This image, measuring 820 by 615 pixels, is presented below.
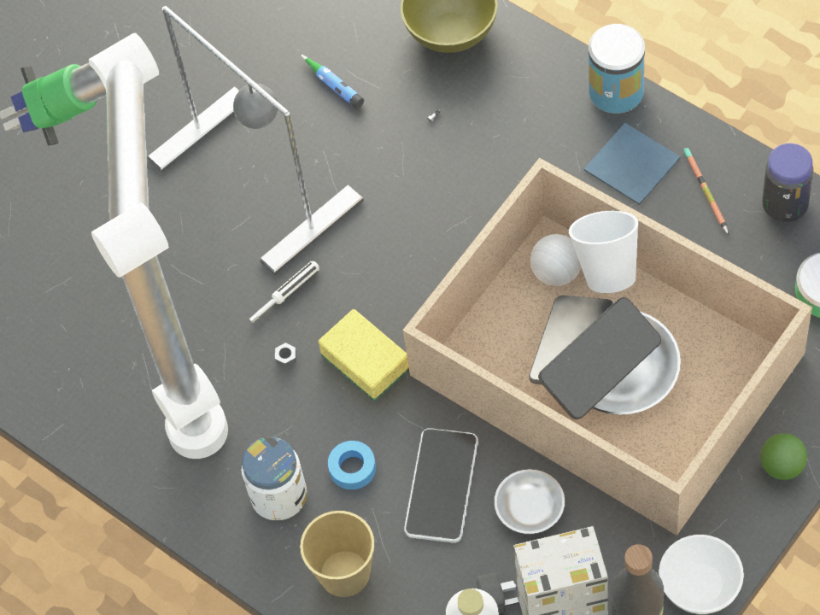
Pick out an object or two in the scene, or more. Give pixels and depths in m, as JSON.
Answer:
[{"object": "sponge", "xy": [364, 354], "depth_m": 2.890}, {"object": "bowl", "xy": [529, 501], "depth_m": 2.811}]

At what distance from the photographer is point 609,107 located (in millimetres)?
3071

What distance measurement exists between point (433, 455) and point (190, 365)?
33.6 cm

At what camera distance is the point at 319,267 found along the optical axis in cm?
299.3

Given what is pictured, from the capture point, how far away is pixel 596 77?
3.028 meters

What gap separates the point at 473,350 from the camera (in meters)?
2.922

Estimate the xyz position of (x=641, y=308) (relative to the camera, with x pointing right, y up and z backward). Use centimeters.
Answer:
(29.8, -0.2, -293.3)

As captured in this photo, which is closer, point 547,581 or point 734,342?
point 547,581

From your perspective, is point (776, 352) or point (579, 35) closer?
point (776, 352)

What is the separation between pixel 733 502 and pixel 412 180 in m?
0.625

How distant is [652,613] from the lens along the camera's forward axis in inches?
102.27

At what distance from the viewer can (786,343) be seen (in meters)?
2.761

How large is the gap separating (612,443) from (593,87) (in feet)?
1.681

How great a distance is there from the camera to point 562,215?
9.776 feet

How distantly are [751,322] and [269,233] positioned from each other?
64.6 cm

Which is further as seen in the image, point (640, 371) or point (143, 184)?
point (640, 371)

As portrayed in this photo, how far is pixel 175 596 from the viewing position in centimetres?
367.8

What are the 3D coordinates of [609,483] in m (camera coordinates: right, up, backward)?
(0.243, -0.214, -2.781)
